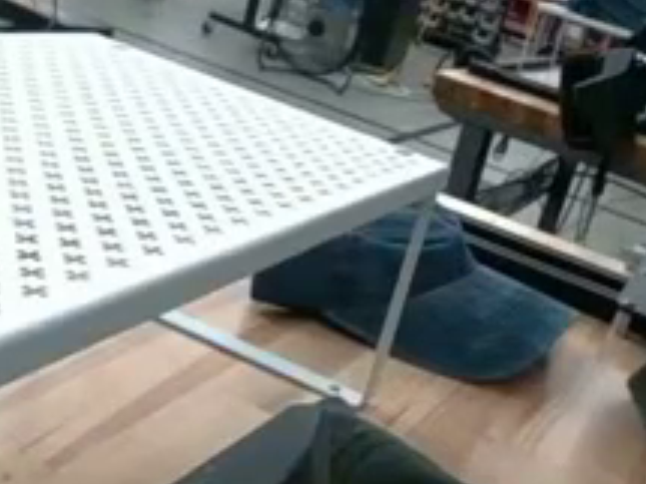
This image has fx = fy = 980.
How far away does point (584, 118) sit from the point where this was shot? In mm, please.
=> roughly 586 mm
In terms of distance to the camera, which is greater: point (214, 314) or point (61, 169)?
=> point (214, 314)
Is it more than 220 mm from the camera to point (193, 425)? Write 1 for yes and 0 for no.
=> 1
Point (157, 461) is how far from the camera? In mm, please.
=> roughly 432 mm
is point (34, 389) closer than 640 mm to the camera
Write 1 for yes and 0 for no.
=> 1
Estimate depth: point (446, 395). In mm, please.
=> roughly 559 mm
How much is the distance from point (34, 389) to point (214, 314)? In mm, please.
=> roughly 144 mm
